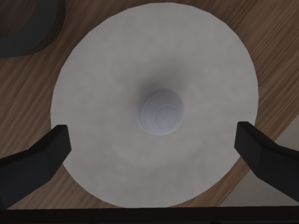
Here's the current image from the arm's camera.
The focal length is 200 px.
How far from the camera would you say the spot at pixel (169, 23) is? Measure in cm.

22.7 cm, roughly.

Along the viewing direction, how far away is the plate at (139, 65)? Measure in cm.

Its depth is about 24.4 cm.

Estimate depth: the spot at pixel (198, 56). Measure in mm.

Looks like 255 mm.

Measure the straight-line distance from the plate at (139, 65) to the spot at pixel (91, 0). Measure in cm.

Somewhere around 8.5 cm.

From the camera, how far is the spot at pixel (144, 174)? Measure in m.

Approximately 0.289 m.

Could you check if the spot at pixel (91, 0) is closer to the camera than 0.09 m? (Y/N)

N

